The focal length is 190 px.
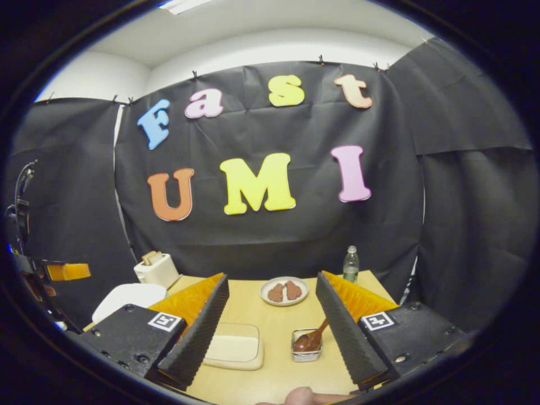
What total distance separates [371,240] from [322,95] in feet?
3.200

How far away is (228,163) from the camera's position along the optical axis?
0.913 meters

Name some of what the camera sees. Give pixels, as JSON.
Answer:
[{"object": "small square metal chopstick holder", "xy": [307, 345]}, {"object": "cream rectangular dish", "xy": [234, 346]}]

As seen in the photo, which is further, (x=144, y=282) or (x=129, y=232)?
(x=129, y=232)

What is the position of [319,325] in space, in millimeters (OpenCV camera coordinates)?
(157, 446, 431)

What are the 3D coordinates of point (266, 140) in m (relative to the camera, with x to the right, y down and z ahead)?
(-0.019, -0.368, 0.902)

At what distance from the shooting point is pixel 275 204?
894mm

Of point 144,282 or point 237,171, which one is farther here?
point 237,171

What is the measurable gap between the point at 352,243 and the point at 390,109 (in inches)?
37.90

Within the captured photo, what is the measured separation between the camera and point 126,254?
2.552 ft

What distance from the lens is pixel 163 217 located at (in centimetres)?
87.9

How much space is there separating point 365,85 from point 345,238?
3.719ft

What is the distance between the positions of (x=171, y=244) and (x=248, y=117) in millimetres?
914

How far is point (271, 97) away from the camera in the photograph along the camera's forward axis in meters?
0.891

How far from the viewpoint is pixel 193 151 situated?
903 mm

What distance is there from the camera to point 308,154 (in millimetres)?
881

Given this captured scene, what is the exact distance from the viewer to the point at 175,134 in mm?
876
